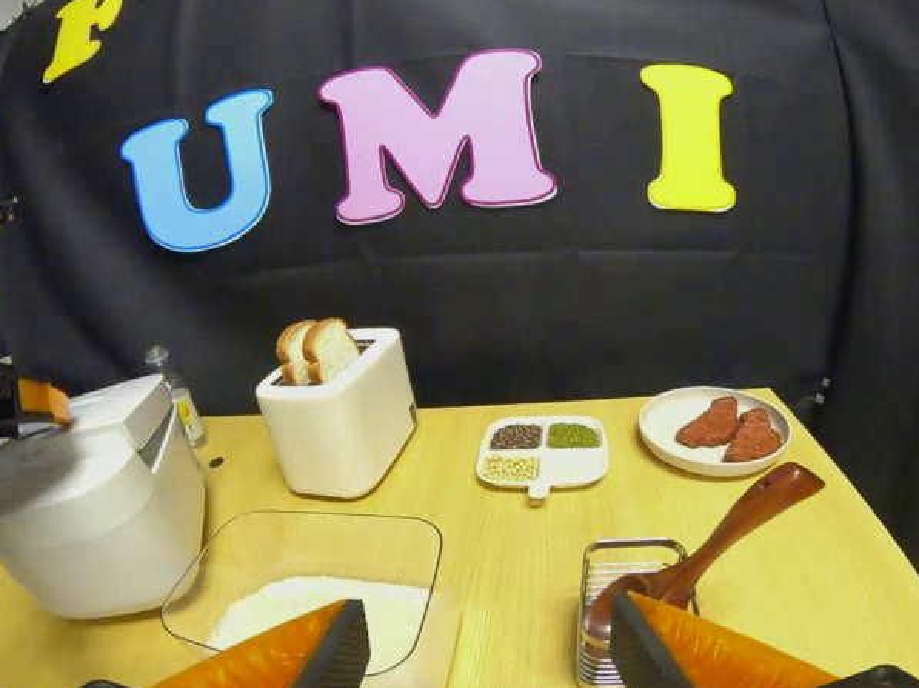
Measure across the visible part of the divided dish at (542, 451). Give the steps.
Actual size ≈ 16.4 cm
Opposite edges: (476, 459), (608, 455)
Apparent size = √((608 - 476)² + (459 - 455)²) = 132 px
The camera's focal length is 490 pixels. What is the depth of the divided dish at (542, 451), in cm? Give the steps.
Depth = focal length · actual size / apparent size = 490 · 16.4 / 132 = 60.9 cm
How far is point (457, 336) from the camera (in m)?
0.832
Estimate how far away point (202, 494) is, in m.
0.526
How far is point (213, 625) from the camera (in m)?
0.356
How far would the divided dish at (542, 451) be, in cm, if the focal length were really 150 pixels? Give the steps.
Depth = focal length · actual size / apparent size = 150 · 16.4 / 132 = 18.6 cm
